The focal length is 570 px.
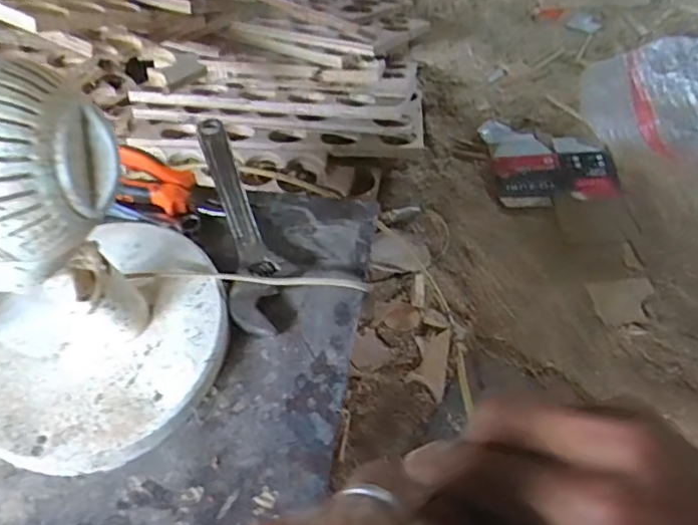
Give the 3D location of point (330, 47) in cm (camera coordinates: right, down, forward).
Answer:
(-3.6, -41.7, 110.3)

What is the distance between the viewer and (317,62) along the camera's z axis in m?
1.102

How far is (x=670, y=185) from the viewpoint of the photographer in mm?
971

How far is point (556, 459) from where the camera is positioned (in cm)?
19.2

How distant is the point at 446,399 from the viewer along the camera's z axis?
2.391 ft

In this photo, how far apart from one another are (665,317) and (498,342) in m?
0.249

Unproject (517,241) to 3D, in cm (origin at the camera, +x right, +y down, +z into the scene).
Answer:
(26.7, -3.3, 90.0)

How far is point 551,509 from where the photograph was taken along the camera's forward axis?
17.8 cm

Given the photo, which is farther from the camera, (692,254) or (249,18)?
(249,18)

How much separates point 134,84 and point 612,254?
92.3 cm

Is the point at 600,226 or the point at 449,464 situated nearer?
the point at 449,464

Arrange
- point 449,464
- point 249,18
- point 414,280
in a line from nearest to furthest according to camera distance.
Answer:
1. point 449,464
2. point 414,280
3. point 249,18

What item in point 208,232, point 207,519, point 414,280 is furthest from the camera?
point 414,280

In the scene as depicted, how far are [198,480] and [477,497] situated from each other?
0.786 feet

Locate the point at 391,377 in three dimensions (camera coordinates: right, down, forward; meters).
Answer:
(0.057, 0.154, 0.757)

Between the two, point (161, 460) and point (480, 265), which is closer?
point (161, 460)

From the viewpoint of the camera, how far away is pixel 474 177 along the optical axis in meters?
1.009

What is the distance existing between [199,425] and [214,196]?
21.3 centimetres

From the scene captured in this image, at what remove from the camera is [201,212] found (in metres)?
0.509

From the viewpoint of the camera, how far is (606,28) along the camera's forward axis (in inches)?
56.20

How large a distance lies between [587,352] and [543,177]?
0.353 m

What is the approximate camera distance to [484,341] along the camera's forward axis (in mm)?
802

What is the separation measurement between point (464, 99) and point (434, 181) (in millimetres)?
248
